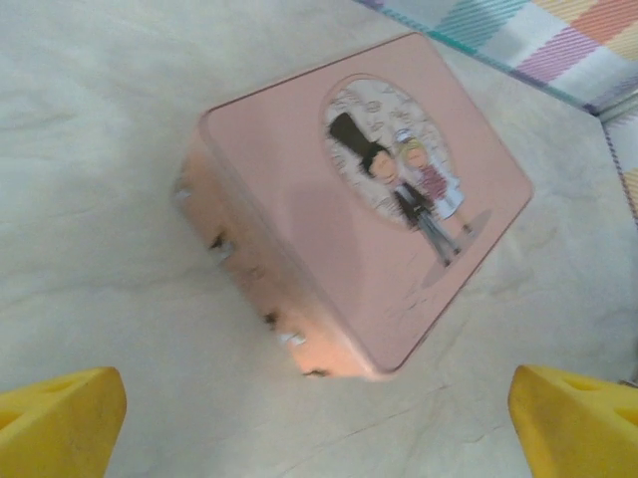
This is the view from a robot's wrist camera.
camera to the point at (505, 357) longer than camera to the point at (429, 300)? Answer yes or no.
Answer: yes
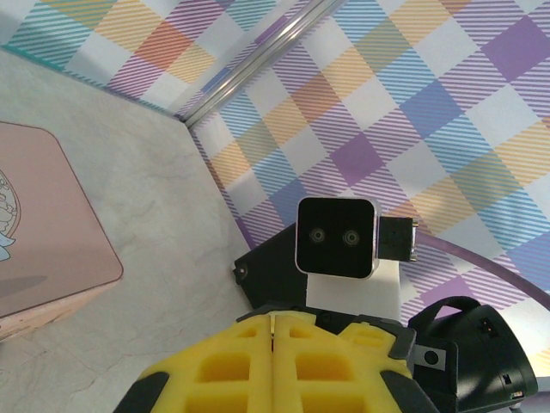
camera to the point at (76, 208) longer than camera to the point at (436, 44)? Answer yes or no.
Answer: no
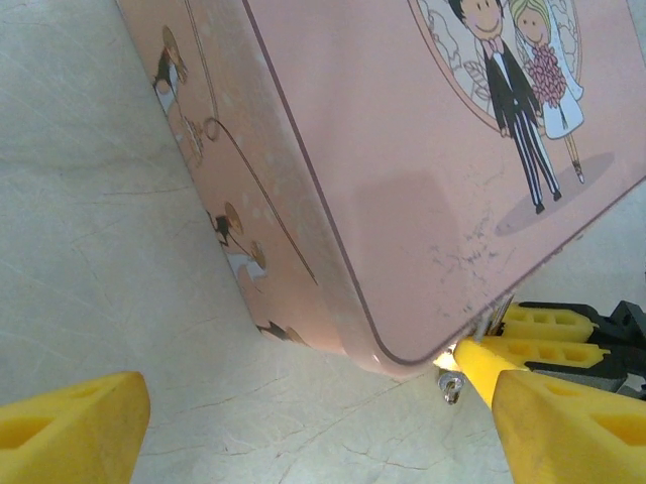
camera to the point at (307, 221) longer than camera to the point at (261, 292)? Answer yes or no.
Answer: no
